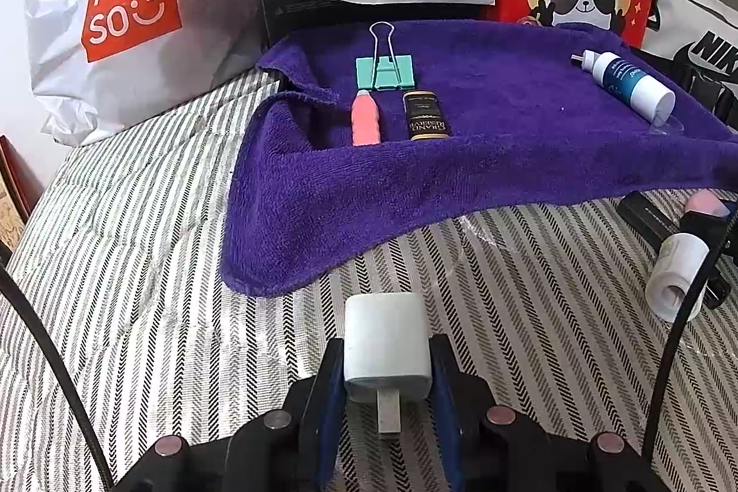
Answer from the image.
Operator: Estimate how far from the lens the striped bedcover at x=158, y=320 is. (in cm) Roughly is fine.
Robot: 14
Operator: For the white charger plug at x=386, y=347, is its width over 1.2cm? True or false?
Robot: True
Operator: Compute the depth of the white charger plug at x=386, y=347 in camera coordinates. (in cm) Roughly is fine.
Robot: 10
